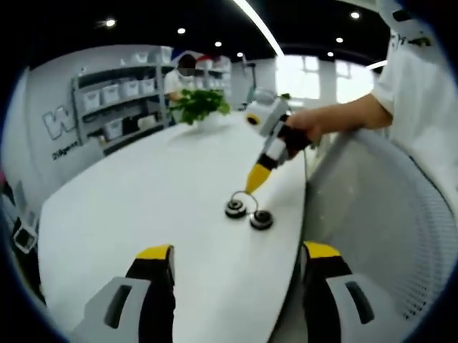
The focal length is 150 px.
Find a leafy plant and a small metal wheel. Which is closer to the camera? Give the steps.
Leafy plant: at (196, 105), depth ≈ 80.1 cm
Small metal wheel: at (261, 221), depth ≈ 25.8 cm
Comparison: 25.8 < 80.1
Closer to the camera: small metal wheel
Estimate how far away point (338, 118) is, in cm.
23.8
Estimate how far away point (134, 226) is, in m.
0.271
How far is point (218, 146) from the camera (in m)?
0.668
